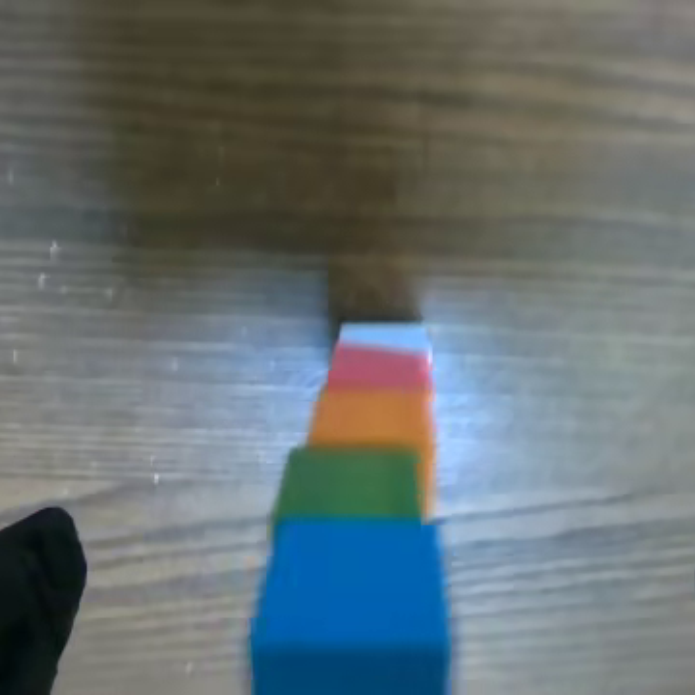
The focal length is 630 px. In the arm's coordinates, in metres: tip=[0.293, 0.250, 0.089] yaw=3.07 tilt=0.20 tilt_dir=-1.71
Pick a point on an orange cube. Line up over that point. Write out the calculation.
Orange cube: at (375, 419)
Spot straight below the gripper: (388, 548)
Offset right in the image ≈ -0.002 m
Offset up in the image ≈ 0.007 m
Image right, in the arm's axes = (cos(yaw), sin(yaw)) = (cos(3.07), sin(3.07)) = (-0.997, 0.072)
Image up, in the arm's axes = (-sin(yaw), cos(yaw)) = (-0.072, -0.997)
Move = offset right * image right + offset up * image up = -0.002 * (-0.997, 0.072) + 0.007 * (-0.072, -0.997) = (0.001, -0.007) m
Target = tip + move = (0.293, 0.250) + (0.001, -0.007) = (0.294, 0.243) m
Length of the move = sqrt(0.001^2 + (-0.007)^2) = 0.007 m
Lined up to begin with (within 0.02 m)? 0.007 < 0.02, so yes
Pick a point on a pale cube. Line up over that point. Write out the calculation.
Pale cube: at (389, 342)
Spot straight below the gripper: (388, 548)
Offset right in the image ≈ 0.000 m
Offset up in the image ≈ 0.009 m
Image right, in the arm's axes = (cos(yaw), sin(yaw)) = (cos(3.07), sin(3.07)) = (-0.997, 0.072)
Image up, in the arm's axes = (-sin(yaw), cos(yaw)) = (-0.072, -0.997)
Move = offset right * image right + offset up * image up = 0.000 * (-0.997, 0.072) + 0.009 * (-0.072, -0.997) = (-0.001, -0.009) m
Target = tip + move = (0.293, 0.250) + (-0.001, -0.009) = (0.292, 0.241) m
Length of the move = sqrt((-0.001)^2 + (-0.009)^2) = 0.009 m
Lined up to begin with (within 0.02 m)? 0.009 < 0.02, so yes
